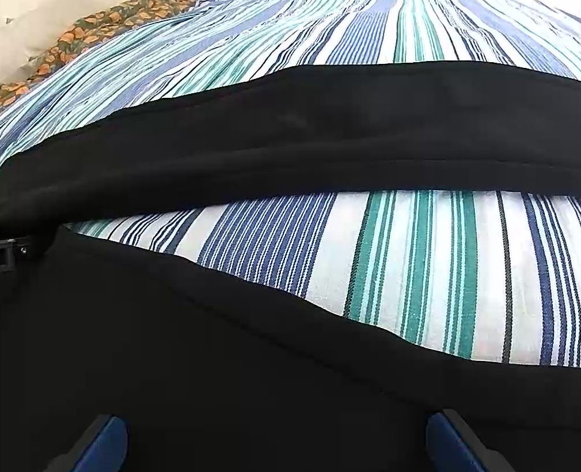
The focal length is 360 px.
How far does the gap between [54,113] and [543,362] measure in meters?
0.750

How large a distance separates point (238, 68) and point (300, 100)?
0.207 meters

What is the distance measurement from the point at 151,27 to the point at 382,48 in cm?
96.2

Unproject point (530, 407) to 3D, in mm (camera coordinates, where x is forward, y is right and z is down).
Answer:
(89, 82, 52)

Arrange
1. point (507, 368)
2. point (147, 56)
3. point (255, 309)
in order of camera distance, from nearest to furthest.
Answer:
point (507, 368)
point (255, 309)
point (147, 56)

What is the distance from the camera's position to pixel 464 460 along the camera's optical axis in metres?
0.072

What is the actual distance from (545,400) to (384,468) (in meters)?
0.061

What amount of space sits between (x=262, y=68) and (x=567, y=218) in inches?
12.25

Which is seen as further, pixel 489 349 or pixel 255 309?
pixel 255 309

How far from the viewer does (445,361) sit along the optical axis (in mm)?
106

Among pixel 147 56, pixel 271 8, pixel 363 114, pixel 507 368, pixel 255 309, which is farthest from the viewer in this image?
pixel 271 8

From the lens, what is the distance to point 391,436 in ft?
0.318

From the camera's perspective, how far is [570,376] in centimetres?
8.8

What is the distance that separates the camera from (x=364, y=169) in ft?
0.548

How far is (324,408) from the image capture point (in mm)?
107

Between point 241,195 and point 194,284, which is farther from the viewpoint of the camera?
point 241,195

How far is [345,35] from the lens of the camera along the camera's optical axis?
1.255ft

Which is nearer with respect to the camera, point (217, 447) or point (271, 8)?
point (217, 447)

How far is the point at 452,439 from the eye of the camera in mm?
81

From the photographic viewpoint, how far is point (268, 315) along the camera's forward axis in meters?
0.132

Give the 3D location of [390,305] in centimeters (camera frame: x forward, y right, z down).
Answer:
(12.5, 3.7, 2.5)

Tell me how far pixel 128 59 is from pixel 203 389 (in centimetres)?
83.4

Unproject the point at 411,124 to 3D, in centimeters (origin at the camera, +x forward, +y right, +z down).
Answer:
(16.9, 6.1, -5.9)
